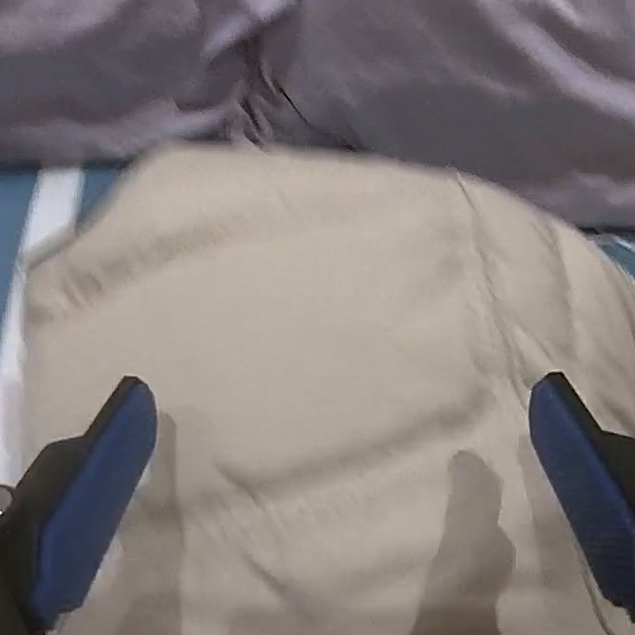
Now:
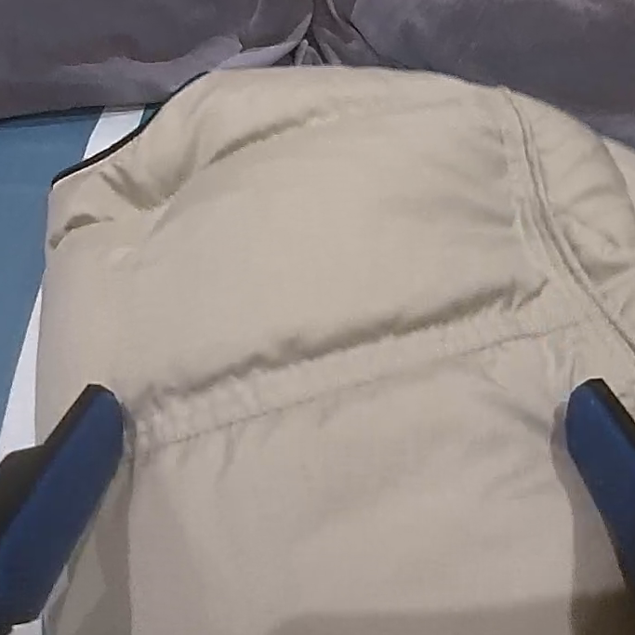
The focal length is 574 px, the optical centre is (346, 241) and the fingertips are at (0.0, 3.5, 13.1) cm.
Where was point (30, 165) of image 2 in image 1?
out of view
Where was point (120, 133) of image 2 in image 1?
[71, 201]
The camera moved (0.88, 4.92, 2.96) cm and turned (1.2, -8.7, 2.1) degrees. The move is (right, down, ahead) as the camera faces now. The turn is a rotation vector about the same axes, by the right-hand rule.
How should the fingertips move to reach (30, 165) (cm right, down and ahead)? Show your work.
Match in image 1: out of view, so can't triangulate
Depth ≈ 29.5 cm
Right of the camera ≈ -18.4 cm
Down from the camera ≈ -4.4 cm
Offset = (right, down, depth) - fingertips = (-18.4, -4.4, 29.5) - (0.0, 3.5, 13.1) = (-18.4, -7.9, 16.4) cm
Would the fingertips close on that exact spot? no
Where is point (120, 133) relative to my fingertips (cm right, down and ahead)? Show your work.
Match in image 1: (71, 201)
Lens distortion: large, but it mostly cancels out here
With the camera's turn undone = (71, 201) rotated by (-1.2, 8.7, -2.1) degrees = (171, 223)
Parallax in y = 223 - 133 = 90 px
Pixels from centre = 223 - 241 = -18 px
Depth = (focal length * move down - pixels from centre * move ahead) / parallax = (574 * 4.92 - (-18) * 2.96) / 90 = (2824.08 - (-53.28)) / 90 = 2877.36 / 90 = 32.0 cm
Right of the camera ≈ -13.5 cm
Down from the camera ≈ -6.4 cm
Offset = (right, down, depth) - fingertips = (-13.5, -6.4, 32.0) - (0.0, 3.5, 13.1) = (-13.5, -9.9, 18.9) cm
Would the fingertips close on that exact spot? no
